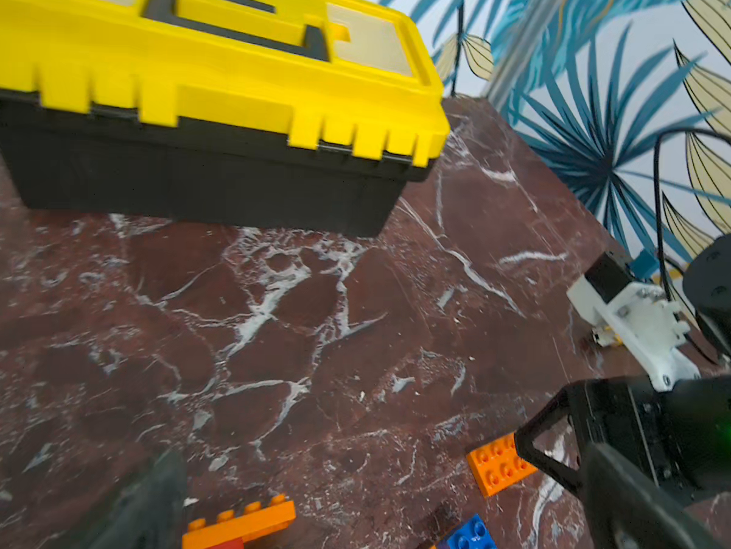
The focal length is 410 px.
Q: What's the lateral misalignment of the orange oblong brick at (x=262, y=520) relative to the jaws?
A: Left 71 millimeters.
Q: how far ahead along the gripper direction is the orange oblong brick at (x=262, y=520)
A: 85 millimeters.
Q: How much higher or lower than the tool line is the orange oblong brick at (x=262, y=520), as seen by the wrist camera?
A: Down 170 millimeters.
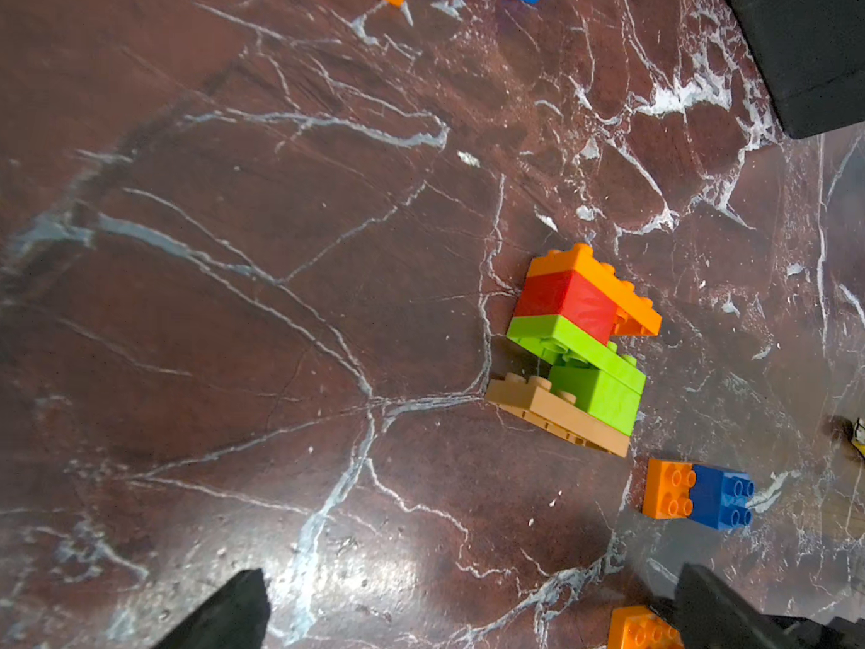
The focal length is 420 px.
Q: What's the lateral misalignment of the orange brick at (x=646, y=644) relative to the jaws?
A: Right 101 millimeters.
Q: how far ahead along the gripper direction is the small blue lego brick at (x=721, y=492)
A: 124 millimeters.
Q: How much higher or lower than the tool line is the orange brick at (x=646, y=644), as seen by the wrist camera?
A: Down 164 millimeters.
